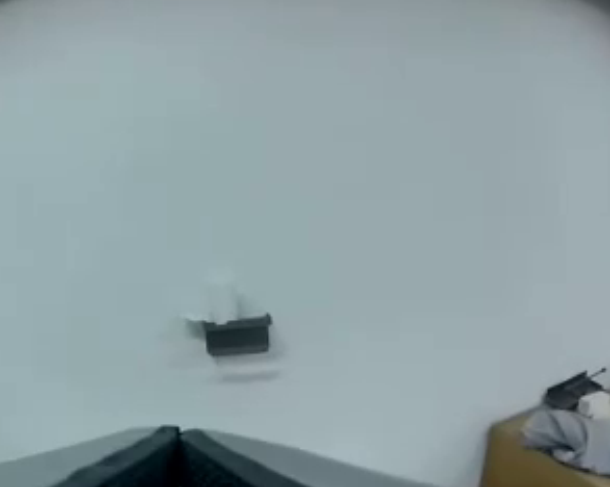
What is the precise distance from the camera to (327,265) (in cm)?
90.6

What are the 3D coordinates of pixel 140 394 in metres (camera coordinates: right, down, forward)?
(-0.428, 0.426, 0.725)

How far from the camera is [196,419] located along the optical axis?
29.84 inches

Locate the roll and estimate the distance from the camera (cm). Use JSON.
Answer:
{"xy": [225, 300], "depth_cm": 75.7}

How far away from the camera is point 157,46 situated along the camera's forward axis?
0.880m

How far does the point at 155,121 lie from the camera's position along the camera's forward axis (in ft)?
2.757

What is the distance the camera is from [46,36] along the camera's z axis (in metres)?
0.789

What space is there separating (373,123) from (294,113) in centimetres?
24.6

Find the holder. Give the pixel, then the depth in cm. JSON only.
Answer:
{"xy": [238, 340], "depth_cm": 77.7}

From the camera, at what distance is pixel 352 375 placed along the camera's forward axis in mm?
886

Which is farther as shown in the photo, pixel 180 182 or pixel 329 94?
pixel 329 94

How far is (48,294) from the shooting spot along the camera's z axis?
0.687 metres

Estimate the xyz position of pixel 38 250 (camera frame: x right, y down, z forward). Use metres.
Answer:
(-0.763, 0.005, 0.694)

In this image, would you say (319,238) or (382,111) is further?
(382,111)

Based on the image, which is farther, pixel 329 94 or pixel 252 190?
pixel 329 94

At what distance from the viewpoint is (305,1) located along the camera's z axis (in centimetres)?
103.8

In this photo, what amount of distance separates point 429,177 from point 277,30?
0.667 meters

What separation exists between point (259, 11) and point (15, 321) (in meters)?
1.315

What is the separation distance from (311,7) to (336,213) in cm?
74.7
